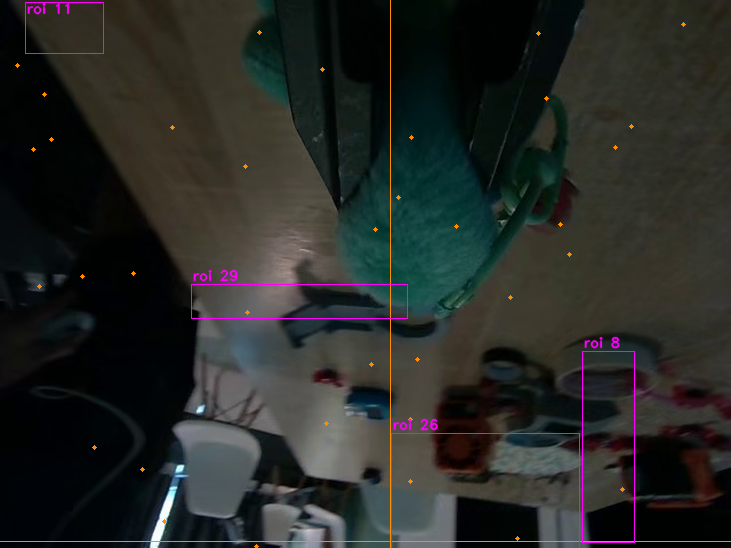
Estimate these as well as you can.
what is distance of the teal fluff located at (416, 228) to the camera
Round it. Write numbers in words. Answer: seven centimetres
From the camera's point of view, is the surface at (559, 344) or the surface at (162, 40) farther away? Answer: the surface at (559, 344)
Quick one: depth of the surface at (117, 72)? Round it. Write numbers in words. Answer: twenty-two centimetres
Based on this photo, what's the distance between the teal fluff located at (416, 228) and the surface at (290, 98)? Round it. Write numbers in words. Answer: three centimetres
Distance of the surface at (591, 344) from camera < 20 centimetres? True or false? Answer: false
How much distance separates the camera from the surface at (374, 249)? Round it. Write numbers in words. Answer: eight centimetres
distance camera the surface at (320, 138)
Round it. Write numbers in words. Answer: seven centimetres
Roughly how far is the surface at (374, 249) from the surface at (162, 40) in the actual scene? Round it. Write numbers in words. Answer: nineteen centimetres
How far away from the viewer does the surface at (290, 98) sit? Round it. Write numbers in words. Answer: seven centimetres
